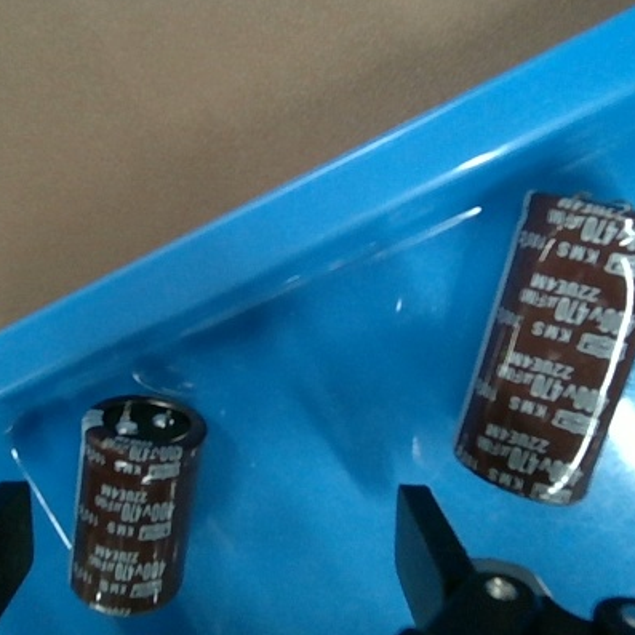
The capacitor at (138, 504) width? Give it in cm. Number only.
2.7
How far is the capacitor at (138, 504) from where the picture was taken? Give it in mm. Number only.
141
